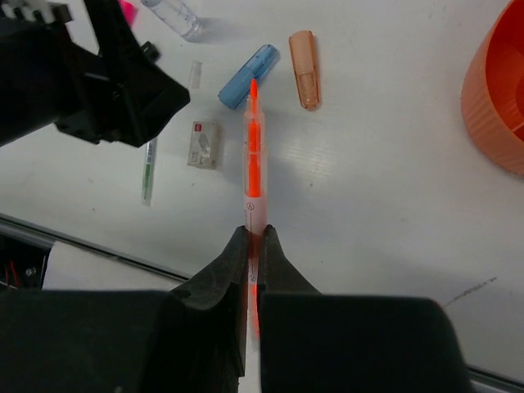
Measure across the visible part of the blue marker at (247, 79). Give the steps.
True span ~ 8.4 cm
Edge pixels: (225, 104), (275, 48)
Span in pixels = sqrt((275 - 225)**2 + (104 - 48)**2) = 75 px
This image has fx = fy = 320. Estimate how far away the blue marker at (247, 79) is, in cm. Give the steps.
Distance = focal length * true span / span in pixels = 320 * 8.4 / 75 = 35.8 cm
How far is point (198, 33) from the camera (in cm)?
39.5
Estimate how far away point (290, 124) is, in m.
0.36
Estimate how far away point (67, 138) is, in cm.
46.0
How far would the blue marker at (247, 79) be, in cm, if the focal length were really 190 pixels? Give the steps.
Distance = focal length * true span / span in pixels = 190 * 8.4 / 75 = 21.3 cm
